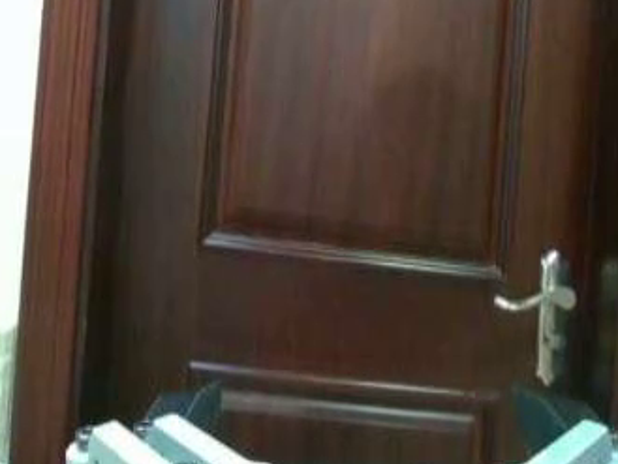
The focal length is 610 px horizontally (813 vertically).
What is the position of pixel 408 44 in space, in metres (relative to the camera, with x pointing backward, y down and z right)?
(-0.868, -0.204, 0.145)

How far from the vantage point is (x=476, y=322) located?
872 millimetres

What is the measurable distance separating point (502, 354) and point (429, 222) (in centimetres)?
17.8

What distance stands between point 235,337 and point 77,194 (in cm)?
25.5

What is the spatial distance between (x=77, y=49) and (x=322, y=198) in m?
0.35

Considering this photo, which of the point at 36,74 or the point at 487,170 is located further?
the point at 487,170

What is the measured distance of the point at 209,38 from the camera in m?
0.85

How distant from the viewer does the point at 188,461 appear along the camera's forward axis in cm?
15.0

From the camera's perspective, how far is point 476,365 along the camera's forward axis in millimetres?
872

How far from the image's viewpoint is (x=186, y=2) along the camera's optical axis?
0.85 metres

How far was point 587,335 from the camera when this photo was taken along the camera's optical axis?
85.7 centimetres

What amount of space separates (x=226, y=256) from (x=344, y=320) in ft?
0.59

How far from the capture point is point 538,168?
87.6 centimetres

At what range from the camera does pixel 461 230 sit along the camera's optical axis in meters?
0.87

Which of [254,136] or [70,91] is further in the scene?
[254,136]

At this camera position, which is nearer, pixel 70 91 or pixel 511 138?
pixel 70 91

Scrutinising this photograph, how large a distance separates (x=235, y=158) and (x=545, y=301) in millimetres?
466

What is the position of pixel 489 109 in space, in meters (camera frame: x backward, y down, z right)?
(-0.873, -0.134, 0.264)

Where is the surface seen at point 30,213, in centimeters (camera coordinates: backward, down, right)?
(-73.3, -1.7, -32.6)

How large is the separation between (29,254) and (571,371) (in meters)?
0.73

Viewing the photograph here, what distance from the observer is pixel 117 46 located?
0.79 m
